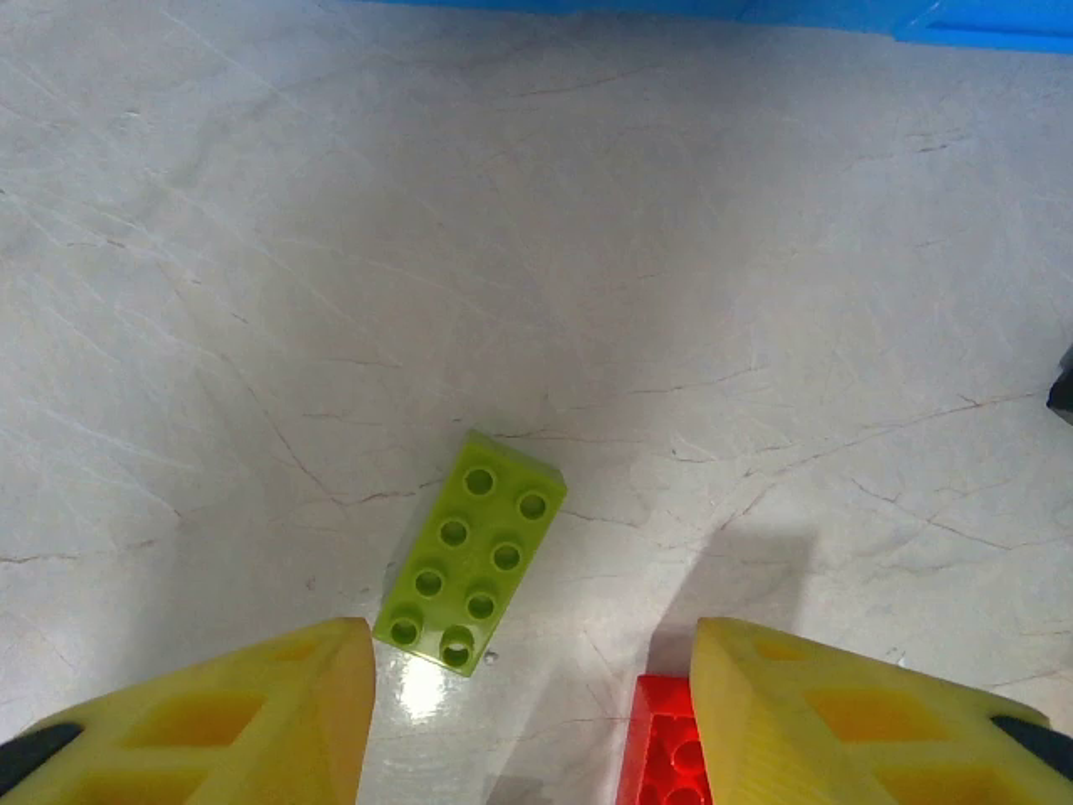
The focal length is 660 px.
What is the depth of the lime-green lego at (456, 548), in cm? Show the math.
True span ~ 3.1 cm
Endpoints: (420, 531), (518, 579)
Span in pixels = sqrt((518 - 420)**2 + (579 - 531)**2) = 109 px
Distance = focal length * true span / span in pixels = 660 * 3.1 / 109 = 18.8 cm
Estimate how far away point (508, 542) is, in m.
0.179
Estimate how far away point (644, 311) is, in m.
0.194
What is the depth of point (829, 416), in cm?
20.3
